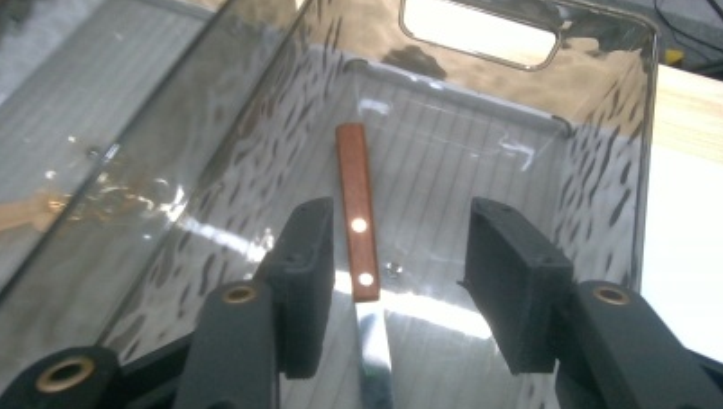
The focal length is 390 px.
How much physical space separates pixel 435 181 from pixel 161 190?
0.142 metres

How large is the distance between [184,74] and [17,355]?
118 mm

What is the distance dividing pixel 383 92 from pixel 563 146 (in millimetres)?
116

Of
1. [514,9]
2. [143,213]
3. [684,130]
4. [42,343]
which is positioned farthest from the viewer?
[684,130]

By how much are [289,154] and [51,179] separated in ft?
0.448

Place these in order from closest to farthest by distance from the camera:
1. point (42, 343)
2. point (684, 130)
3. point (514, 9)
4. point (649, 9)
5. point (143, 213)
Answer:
1. point (42, 343)
2. point (143, 213)
3. point (514, 9)
4. point (684, 130)
5. point (649, 9)

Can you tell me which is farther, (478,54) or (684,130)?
(684,130)

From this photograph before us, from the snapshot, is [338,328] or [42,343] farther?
[338,328]

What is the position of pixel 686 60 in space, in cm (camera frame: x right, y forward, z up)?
(105.7, 125.3, 47.0)

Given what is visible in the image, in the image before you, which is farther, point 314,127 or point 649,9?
point 649,9

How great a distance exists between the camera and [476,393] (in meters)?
0.181

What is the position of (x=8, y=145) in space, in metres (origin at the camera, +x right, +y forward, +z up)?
(-0.207, 0.230, 0.035)

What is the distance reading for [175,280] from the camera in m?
0.145

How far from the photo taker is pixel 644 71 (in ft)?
0.550

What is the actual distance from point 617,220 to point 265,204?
158 mm

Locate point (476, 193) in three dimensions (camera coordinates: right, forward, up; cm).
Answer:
(6.6, 22.3, 0.6)

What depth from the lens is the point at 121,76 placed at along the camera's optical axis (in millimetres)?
252

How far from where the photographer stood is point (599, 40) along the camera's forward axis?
7.45 inches

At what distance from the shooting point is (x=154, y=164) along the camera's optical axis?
16.6 centimetres

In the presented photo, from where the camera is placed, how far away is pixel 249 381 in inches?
2.02

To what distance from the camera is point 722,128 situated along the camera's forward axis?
10.43 inches

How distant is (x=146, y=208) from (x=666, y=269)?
263 millimetres

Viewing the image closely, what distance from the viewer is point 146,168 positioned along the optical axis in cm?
16.3
